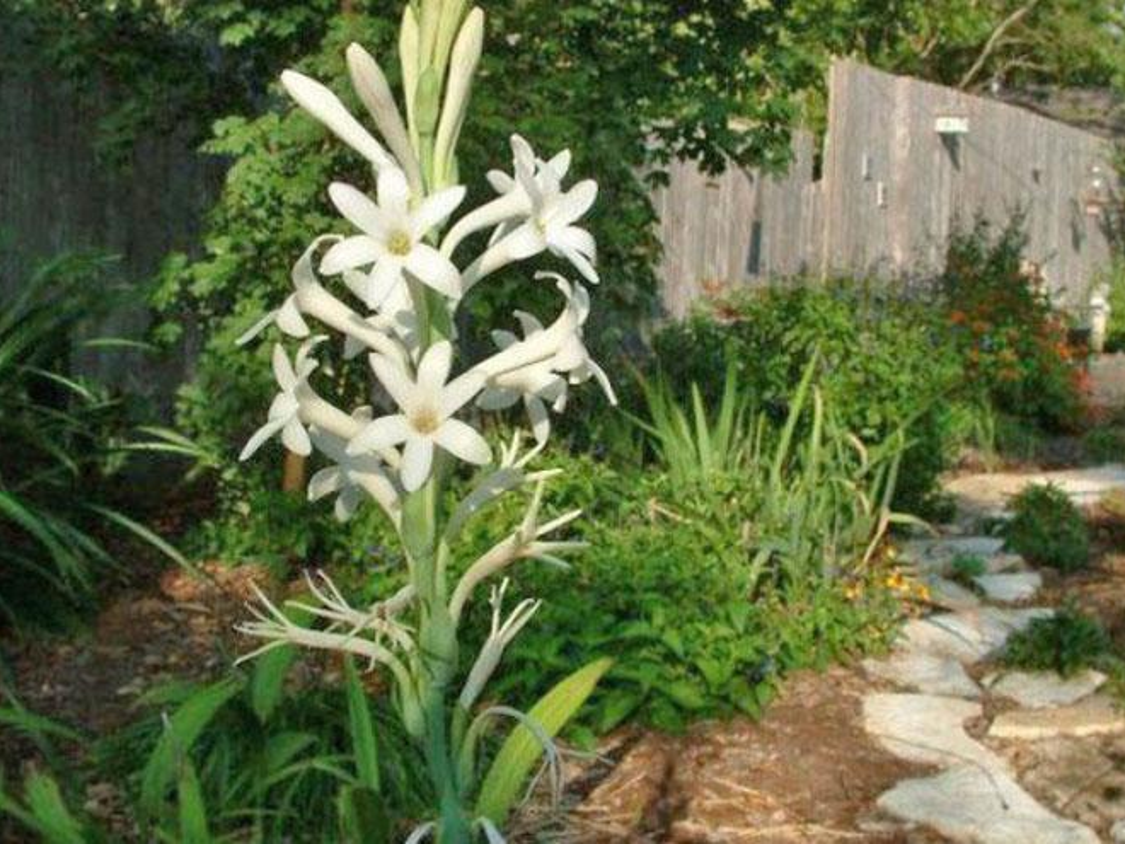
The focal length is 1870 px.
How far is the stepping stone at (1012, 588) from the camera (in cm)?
639.5
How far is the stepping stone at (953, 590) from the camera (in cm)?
622.7
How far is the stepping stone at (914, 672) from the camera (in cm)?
532.0
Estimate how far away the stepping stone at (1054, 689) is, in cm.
516.8
